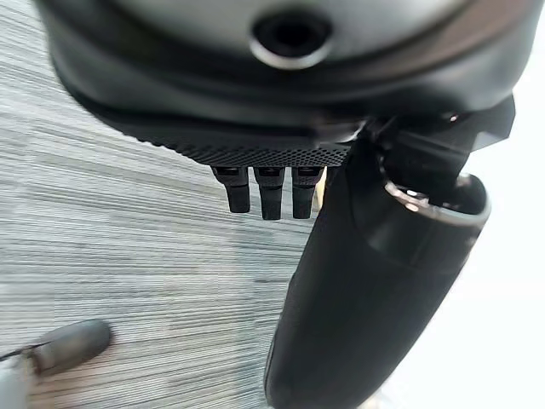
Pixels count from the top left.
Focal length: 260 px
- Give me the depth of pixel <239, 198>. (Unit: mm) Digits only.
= 174
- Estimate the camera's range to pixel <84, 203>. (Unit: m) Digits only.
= 0.510
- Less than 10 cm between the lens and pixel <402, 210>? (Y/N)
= Y.
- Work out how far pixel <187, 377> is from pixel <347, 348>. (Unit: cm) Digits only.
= 61.1
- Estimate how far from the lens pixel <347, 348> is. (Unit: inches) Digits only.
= 2.6
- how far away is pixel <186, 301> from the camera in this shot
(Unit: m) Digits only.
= 0.579
